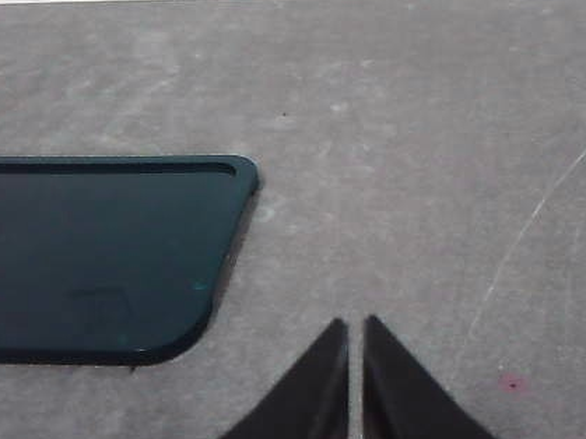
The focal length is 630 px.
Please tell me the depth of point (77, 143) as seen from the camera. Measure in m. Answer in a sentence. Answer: The distance between the lens and point (77, 143) is 0.447 metres.
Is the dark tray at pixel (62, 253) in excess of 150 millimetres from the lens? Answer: yes
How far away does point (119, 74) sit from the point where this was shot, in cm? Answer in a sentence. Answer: Point (119, 74) sits 54.2 centimetres from the camera.
